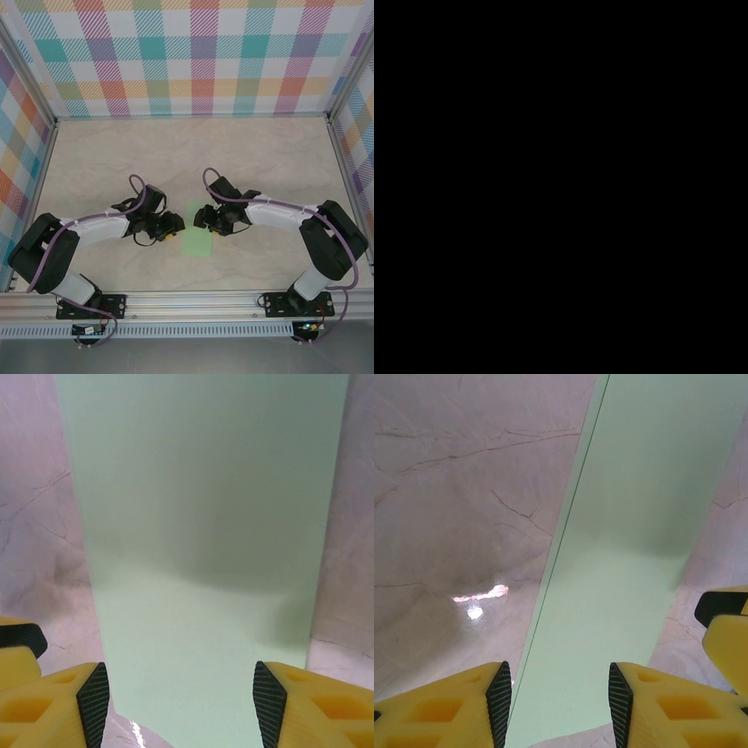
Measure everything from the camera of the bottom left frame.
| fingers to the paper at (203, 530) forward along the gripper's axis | 34 mm |
